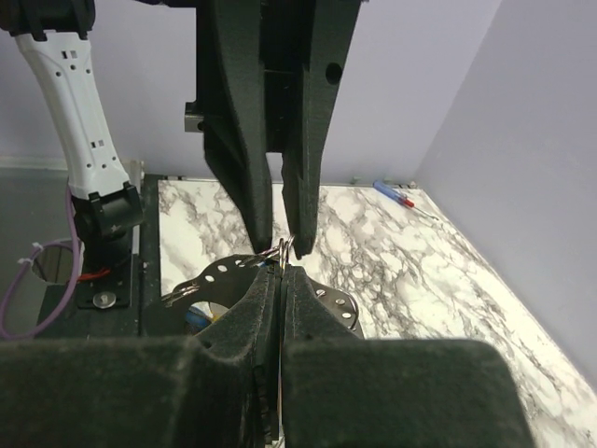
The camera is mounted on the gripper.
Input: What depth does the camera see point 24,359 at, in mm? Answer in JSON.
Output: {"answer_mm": 32}
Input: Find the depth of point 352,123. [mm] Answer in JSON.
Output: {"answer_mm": 896}
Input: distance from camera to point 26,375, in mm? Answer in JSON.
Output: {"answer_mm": 31}
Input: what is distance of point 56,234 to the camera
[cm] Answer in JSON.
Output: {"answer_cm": 60.2}
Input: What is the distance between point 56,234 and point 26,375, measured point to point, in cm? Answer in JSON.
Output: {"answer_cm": 68.8}
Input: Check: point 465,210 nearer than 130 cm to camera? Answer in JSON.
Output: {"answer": true}
